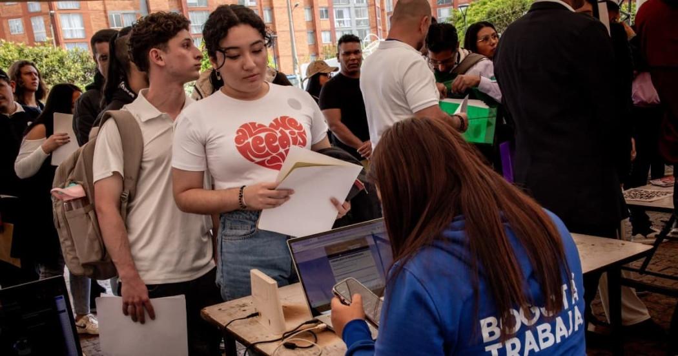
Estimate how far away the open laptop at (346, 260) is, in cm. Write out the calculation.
Opposite edges: (298, 277), (391, 251)
True size ≈ 29.3 cm
Size in pixels = √((391 - 298)² + (277 - 251)²) = 97 px
Focal length ≈ 540 px
Distance = focal length × true size / size in pixels = 540 × 29.3 / 97 = 163.1 cm
